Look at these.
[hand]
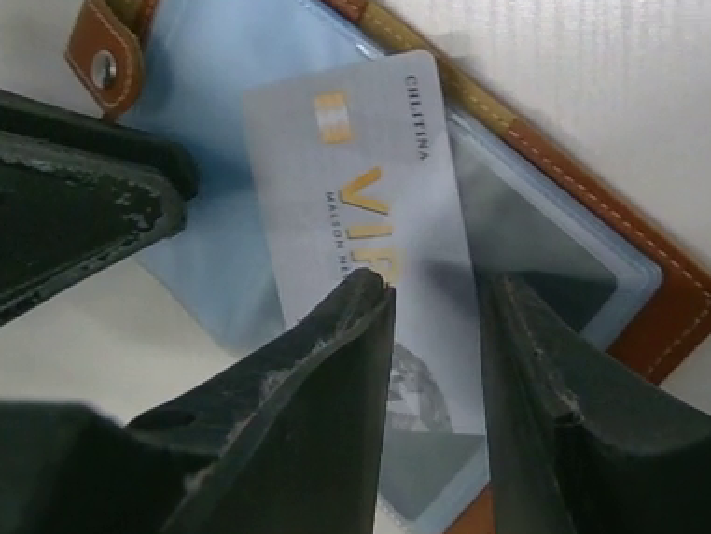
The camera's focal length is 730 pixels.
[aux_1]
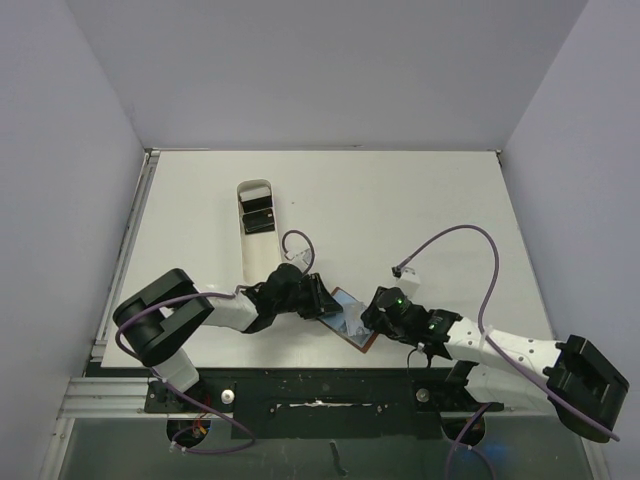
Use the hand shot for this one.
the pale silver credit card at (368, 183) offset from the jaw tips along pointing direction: 0.03 meters
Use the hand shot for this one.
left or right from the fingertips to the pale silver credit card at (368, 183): left
